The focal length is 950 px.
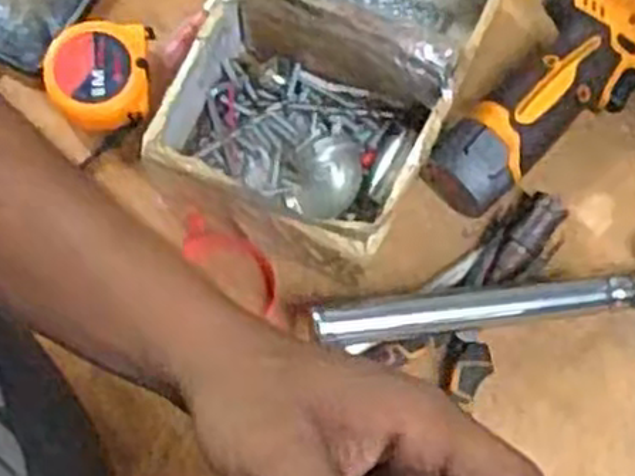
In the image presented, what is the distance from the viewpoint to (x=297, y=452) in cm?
28.3

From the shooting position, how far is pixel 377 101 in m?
0.60

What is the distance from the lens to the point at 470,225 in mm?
596

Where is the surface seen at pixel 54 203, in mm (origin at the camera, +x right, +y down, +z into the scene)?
(-104, -13, 369)

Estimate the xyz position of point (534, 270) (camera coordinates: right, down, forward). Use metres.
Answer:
(0.131, 0.020, 0.582)

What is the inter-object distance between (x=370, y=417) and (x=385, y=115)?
12.81 inches

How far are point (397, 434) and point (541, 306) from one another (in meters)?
0.28

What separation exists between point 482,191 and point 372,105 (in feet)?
0.30

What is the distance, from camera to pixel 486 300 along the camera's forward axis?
55.3 cm

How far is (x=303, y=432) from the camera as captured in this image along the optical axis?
0.29m

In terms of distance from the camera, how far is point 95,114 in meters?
0.58

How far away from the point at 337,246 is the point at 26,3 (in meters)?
0.27

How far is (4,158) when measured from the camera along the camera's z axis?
374mm

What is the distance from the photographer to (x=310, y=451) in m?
0.28

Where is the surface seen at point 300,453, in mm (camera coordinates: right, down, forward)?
(-5, 65, 283)

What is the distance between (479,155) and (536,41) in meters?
0.12

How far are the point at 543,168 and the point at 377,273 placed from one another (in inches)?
4.77

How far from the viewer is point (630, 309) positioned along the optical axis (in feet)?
1.92
